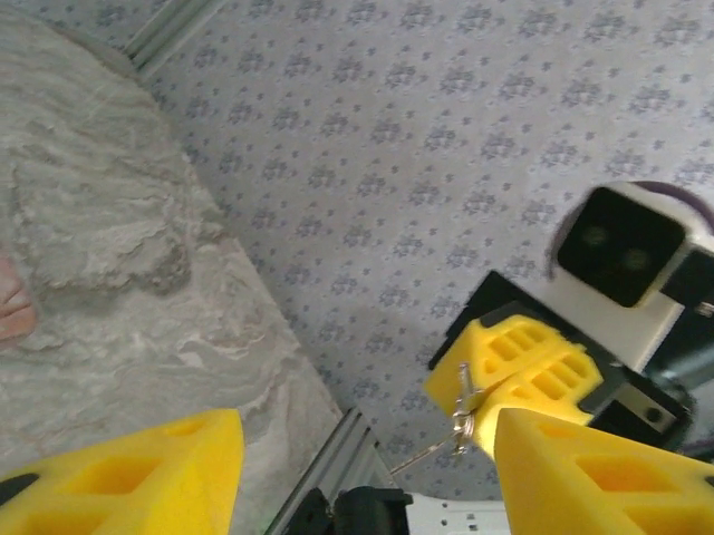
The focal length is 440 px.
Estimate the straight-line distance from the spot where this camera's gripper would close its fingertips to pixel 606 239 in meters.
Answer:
0.12

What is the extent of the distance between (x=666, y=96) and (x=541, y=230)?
9.57 inches

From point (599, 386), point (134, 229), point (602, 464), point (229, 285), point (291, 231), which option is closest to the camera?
point (602, 464)

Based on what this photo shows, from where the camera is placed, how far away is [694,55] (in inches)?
23.22

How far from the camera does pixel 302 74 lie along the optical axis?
70.8cm

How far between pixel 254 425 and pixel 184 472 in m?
0.51

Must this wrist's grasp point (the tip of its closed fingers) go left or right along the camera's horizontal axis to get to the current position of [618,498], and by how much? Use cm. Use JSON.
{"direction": "right", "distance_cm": 3.4}

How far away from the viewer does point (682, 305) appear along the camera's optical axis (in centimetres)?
19.3

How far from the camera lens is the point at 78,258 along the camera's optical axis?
449 millimetres

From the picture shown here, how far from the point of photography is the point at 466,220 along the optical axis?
26.81 inches

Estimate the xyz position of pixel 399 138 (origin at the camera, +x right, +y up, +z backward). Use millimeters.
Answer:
(71, 202, -685)

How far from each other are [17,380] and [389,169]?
537mm

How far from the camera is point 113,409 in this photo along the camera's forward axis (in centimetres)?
39.5

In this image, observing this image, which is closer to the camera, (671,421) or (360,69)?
(671,421)

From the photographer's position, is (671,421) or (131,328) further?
(131,328)

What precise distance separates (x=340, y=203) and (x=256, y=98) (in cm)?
23.0

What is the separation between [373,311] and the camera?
2.393 feet

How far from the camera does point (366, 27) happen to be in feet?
2.21

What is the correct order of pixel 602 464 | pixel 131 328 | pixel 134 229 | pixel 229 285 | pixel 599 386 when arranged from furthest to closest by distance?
pixel 229 285, pixel 134 229, pixel 131 328, pixel 599 386, pixel 602 464

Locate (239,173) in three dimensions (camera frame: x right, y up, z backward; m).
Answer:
(-0.200, 0.164, -0.758)

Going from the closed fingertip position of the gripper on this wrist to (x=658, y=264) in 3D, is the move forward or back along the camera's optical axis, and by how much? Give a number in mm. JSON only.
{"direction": "forward", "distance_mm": 61}

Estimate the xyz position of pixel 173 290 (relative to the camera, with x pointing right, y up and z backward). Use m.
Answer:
(-0.224, -0.028, -0.538)

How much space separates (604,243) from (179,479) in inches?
6.34

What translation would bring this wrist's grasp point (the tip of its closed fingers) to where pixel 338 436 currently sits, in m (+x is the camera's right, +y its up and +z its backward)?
(-0.026, -0.224, -0.575)

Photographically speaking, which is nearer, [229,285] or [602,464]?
[602,464]

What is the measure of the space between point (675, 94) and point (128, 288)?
75.2 centimetres

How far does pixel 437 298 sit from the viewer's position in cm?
70.3
